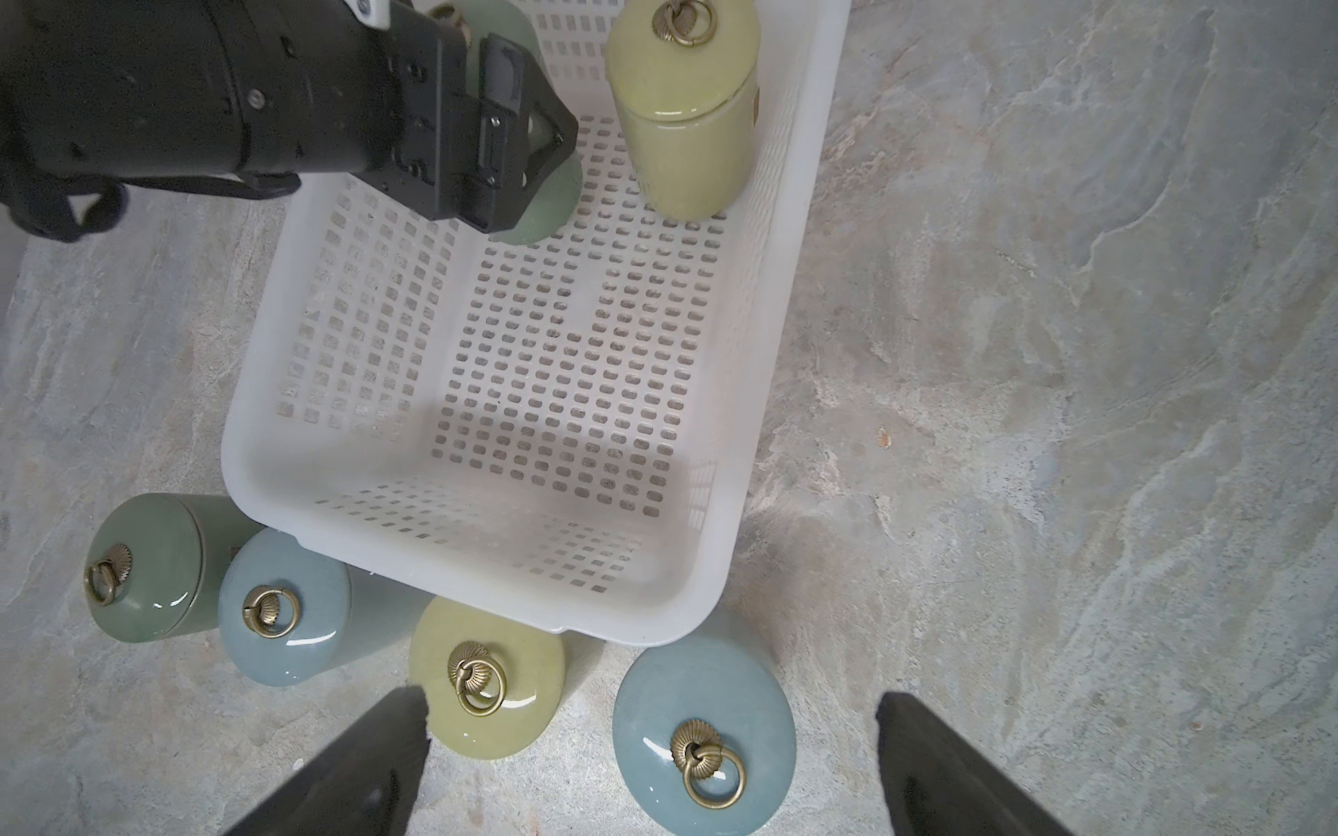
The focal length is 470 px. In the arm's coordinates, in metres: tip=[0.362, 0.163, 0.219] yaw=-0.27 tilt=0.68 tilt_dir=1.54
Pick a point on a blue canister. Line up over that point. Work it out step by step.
Blue canister: pixel (703, 721)
Going straight down, the gripper lands at: (699, 619)
Error right in the picture ≈ 0.000 m
Error up in the picture ≈ -0.039 m
Picture right, in the arm's axes = (cos(yaw), sin(yaw)) = (cos(-0.27), sin(-0.27)) = (0.964, -0.267)
Picture up, in the arm's axes = (-sin(yaw), cos(yaw)) = (0.267, 0.964)
Move = error right × picture right + error up × picture up = 0.000 × (0.964, -0.267) + (-0.039) × (0.267, 0.964) = (-0.010, -0.038) m
Goal = tip + move = (0.362, 0.163) + (-0.010, -0.038) = (0.352, 0.125) m
Length of the move = √((-0.010)² + (-0.038)²) = 0.039 m
Lined up before the move (within 0.02 m)? 0.039 ≥ 0.02, so no
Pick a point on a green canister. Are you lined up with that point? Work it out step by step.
Green canister: pixel (164, 547)
Going straight down, the gripper lands at: (699, 619)
Error right in the picture ≈ -0.302 m
Error up in the picture ≈ 0.024 m
Picture right, in the arm's axes = (cos(yaw), sin(yaw)) = (cos(-0.27), sin(-0.27)) = (0.964, -0.267)
Picture up, in the arm's axes = (-sin(yaw), cos(yaw)) = (0.267, 0.964)
Move = error right × picture right + error up × picture up = -0.302 × (0.964, -0.267) + 0.024 × (0.267, 0.964) = (-0.285, 0.104) m
Goal = tip + move = (0.362, 0.163) + (-0.285, 0.104) = (0.077, 0.267) m
Length of the move = √((-0.285)² + 0.104²) = 0.303 m
Lined up (within 0.02 m)? 0.303 ≥ 0.02, so no
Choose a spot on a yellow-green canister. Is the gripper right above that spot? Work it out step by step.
Yellow-green canister: pixel (680, 50)
Going straight down, the gripper lands at: (699, 619)
Error right in the picture ≈ -0.004 m
Error up in the picture ≈ 0.251 m
Picture right, in the arm's axes = (cos(yaw), sin(yaw)) = (cos(-0.27), sin(-0.27)) = (0.964, -0.267)
Picture up, in the arm's axes = (-sin(yaw), cos(yaw)) = (0.267, 0.964)
Move = error right × picture right + error up × picture up = -0.004 × (0.964, -0.267) + 0.251 × (0.267, 0.964) = (0.063, 0.243) m
Goal = tip + move = (0.362, 0.163) + (0.063, 0.243) = (0.425, 0.406) m
Length of the move = √(0.063² + 0.243²) = 0.251 m
Lined up (within 0.02 m)? 0.251 ≥ 0.02, so no
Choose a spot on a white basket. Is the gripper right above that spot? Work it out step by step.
White basket: pixel (495, 416)
Going straight down, the gripper lands at: (699, 619)
Error right in the picture ≈ -0.153 m
Error up in the picture ≈ 0.109 m
Picture right, in the arm's axes = (cos(yaw), sin(yaw)) = (cos(-0.27), sin(-0.27)) = (0.964, -0.267)
Picture up, in the arm's axes = (-sin(yaw), cos(yaw)) = (0.267, 0.964)
Move = error right × picture right + error up × picture up = -0.153 × (0.964, -0.267) + 0.109 × (0.267, 0.964) = (-0.118, 0.146) m
Goal = tip + move = (0.362, 0.163) + (-0.118, 0.146) = (0.244, 0.309) m
Length of the move = √((-0.118)² + 0.146²) = 0.188 m
Lined up (within 0.02 m)? 0.188 ≥ 0.02, so no
